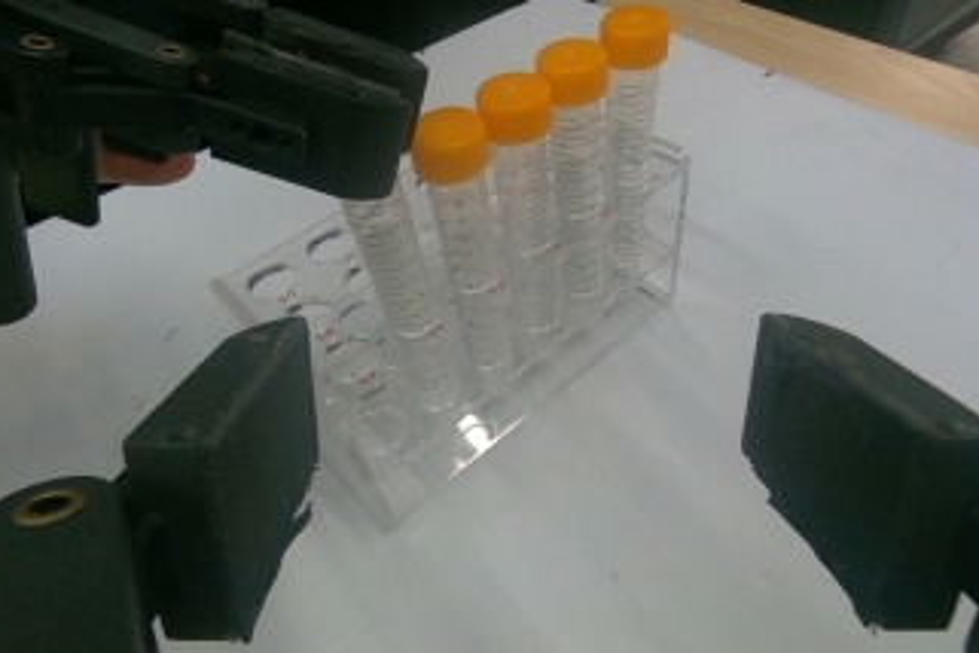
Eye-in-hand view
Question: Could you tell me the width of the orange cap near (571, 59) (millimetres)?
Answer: 18 mm.

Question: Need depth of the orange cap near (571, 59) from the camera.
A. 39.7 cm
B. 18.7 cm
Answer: B. 18.7 cm

